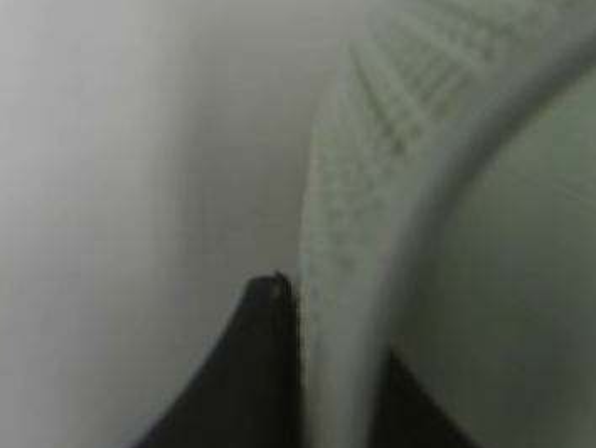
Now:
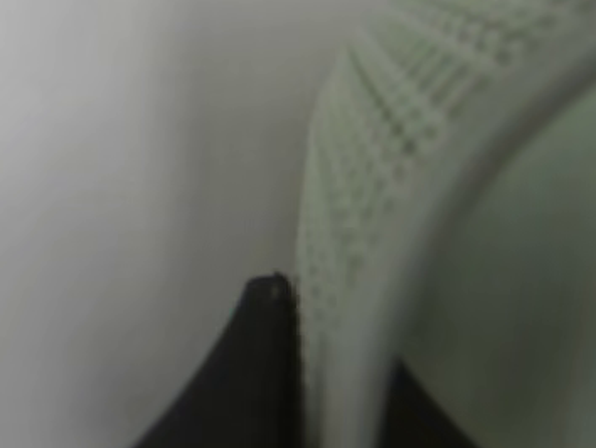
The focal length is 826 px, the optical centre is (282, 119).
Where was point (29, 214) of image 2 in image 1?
[113, 358]
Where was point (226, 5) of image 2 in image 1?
[306, 164]
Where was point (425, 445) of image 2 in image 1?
on the gripper
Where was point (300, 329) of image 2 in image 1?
on the gripper
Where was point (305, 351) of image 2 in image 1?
on the gripper
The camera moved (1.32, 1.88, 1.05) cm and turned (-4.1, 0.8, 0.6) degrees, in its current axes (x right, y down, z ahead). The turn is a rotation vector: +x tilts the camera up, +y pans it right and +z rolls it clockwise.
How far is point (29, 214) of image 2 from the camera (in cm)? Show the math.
Match in image 1: (113, 358)
Lens distortion: small
With the camera's turn undone = (113, 358) rotated by (4.1, -0.8, -0.6) degrees = (106, 298)
Disparity in y = 298 − 214 = 84 px
Pixels from centre = 298 − 119 = 179 px
Depth = (focal length × move down − pixels from centre × move ahead) ÷ disparity = (826 × 1.88 − 179 × 1.05) ÷ 84 = (1552.88 − 187.95) ÷ 84 = 1364.93 ÷ 84 = 16.2 cm
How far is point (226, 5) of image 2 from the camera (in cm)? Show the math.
Match in image 1: (306, 164)
Lens distortion: small
With the camera's turn undone = (306, 164) rotated by (4.1, -0.8, -0.6) degrees = (295, 105)
Disparity in y = 105 − 5 = 100 px
Pixels from centre = 105 − 119 = -14 px
Depth = (focal length × move down − pixels from centre × move ahead) ÷ disparity = (826 × 1.88 − (-14) × 1.05) ÷ 100 = (1552.88 − (-14.7)) ÷ 100 = 1567.58 ÷ 100 = 15.7 cm
